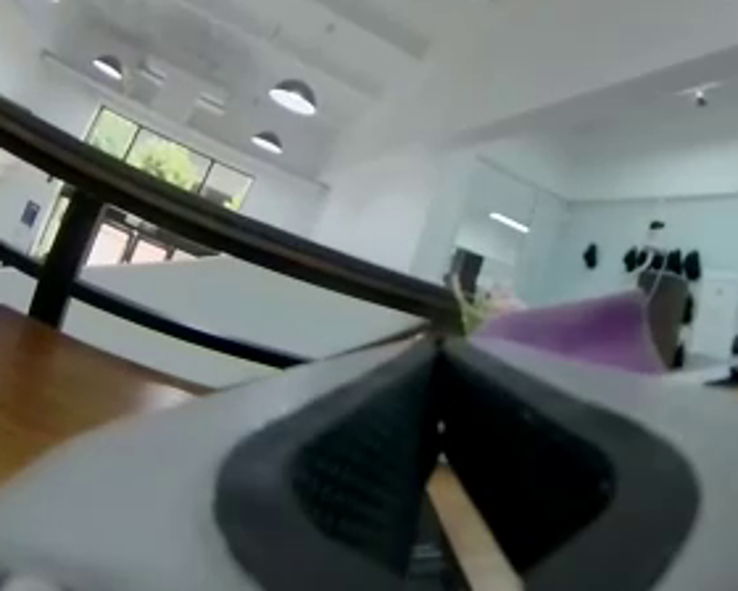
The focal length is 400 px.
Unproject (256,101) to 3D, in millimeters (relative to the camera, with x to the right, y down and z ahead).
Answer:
(-1877, -2959, 5767)

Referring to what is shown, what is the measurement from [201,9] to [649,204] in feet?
20.33

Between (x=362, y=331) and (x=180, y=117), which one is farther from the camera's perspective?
(x=180, y=117)

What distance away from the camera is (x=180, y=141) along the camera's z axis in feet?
18.68

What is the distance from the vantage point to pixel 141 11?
14.779 feet

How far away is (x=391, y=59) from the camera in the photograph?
14.744ft

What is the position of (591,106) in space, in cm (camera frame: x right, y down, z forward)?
(146.7, -115.5, 214.5)

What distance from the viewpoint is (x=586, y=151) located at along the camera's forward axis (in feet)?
14.27

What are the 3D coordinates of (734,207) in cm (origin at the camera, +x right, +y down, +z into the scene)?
(346.7, -56.5, 288.0)

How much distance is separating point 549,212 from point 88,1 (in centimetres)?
726.9

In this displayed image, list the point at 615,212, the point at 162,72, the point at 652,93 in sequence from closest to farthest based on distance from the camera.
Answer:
the point at 652,93, the point at 615,212, the point at 162,72

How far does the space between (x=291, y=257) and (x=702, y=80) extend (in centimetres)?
227.9

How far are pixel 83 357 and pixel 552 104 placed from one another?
274.0 cm

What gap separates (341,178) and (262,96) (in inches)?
75.26

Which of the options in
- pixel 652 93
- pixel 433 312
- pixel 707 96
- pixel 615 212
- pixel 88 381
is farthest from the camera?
pixel 615 212

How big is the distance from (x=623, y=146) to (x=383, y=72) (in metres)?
3.33

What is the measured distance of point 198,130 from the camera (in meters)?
5.72

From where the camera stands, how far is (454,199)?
12.625 feet

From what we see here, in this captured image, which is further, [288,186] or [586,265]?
[288,186]

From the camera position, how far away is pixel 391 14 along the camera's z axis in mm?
3878

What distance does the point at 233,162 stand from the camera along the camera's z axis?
592.9 cm

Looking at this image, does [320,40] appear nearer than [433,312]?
No

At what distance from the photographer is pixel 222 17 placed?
4.39m
